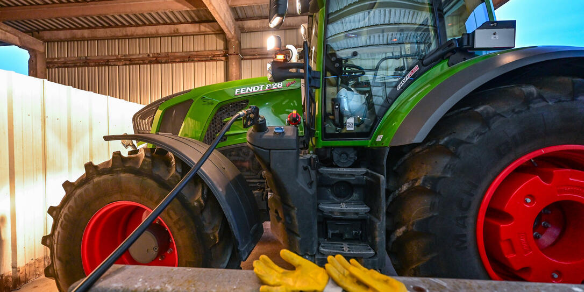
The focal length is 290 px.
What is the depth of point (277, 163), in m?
2.171
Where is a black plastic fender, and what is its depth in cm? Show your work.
Pixel: (218, 184)
Endpoints: (141, 134), (262, 232)
Apparent span = sqrt((262 - 141)^2 + (232 - 134)^2) = 156 px
True span: about 123.8 cm
Distance = focal length * true span / apparent span = 290 * 123.8 / 156 = 230.1 cm
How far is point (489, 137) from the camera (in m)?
2.026
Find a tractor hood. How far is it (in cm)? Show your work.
Pixel: (225, 104)
Endpoints: (151, 122), (300, 94)
Apparent span = sqrt((300 - 151)^2 + (122 - 94)^2) = 152 px
True span: about 163.8 cm
Distance = focal length * true span / apparent span = 290 * 163.8 / 152 = 312.5 cm
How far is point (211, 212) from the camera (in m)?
2.239
